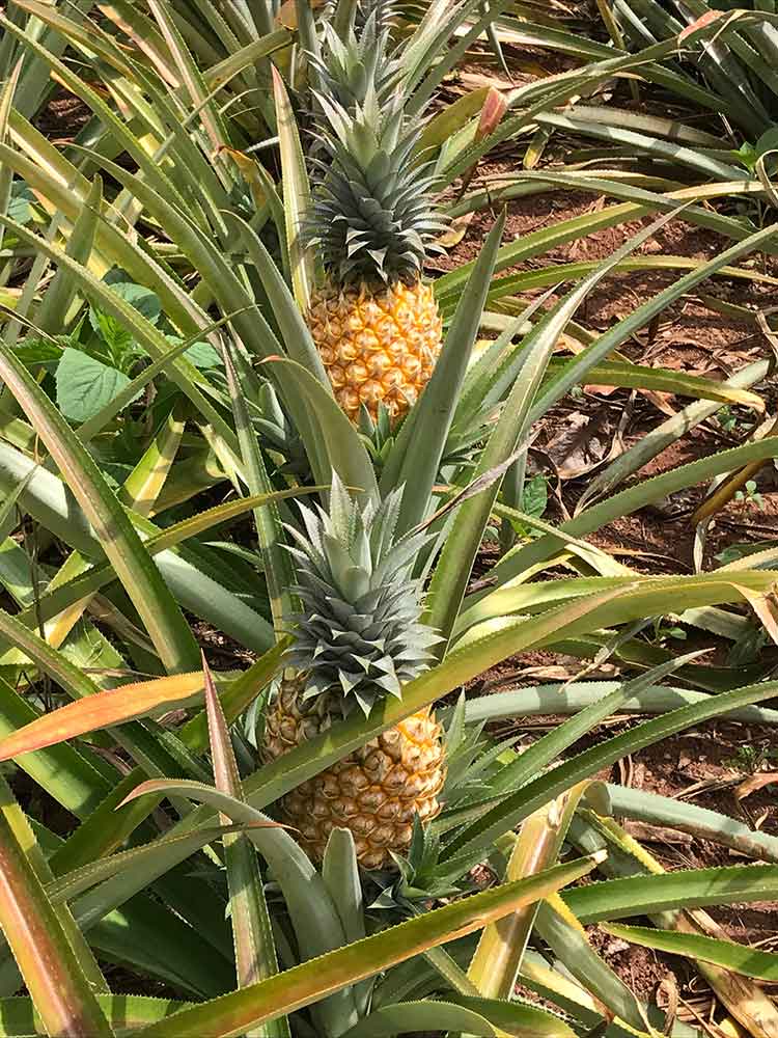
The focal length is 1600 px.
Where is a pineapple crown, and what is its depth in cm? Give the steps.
Location: (369, 165)
Endpoints: (373, 5), (376, 283)
Apparent size = √((376 - 373)² + (283 - 5)²) = 278 px
Actual size ≈ 21.4 cm
Depth = focal length × actual size / apparent size = 1600 × 21.4 / 278 = 123.2 cm
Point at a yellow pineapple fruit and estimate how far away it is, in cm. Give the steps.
Location: (359, 674)
Endpoints: (334, 474), (365, 867)
Apparent size = √((365 - 334)² + (867 - 474)²) = 394 px
Actual size ≈ 24.7 cm
Depth = focal length × actual size / apparent size = 1600 × 24.7 / 394 = 100.3 cm
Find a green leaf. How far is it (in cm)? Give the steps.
Location: (438, 397)
Endpoints: (397, 530), (503, 213)
Apparent size = √((503 - 397)² + (530 - 213)²) = 334 px
Actual size ≈ 23.5 cm
Depth = focal length × actual size / apparent size = 1600 × 23.5 / 334 = 112.6 cm
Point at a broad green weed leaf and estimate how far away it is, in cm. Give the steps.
Location: (85, 385)
Endpoints: (57, 391), (127, 376)
Apparent size = √((127 - 57)² + (391 - 376)²) = 72 px
Actual size ≈ 6.1 cm
Depth = focal length × actual size / apparent size = 1600 × 6.1 / 72 = 135.6 cm
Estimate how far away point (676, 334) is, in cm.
183.7
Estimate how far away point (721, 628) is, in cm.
148.4
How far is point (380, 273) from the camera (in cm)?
122.5
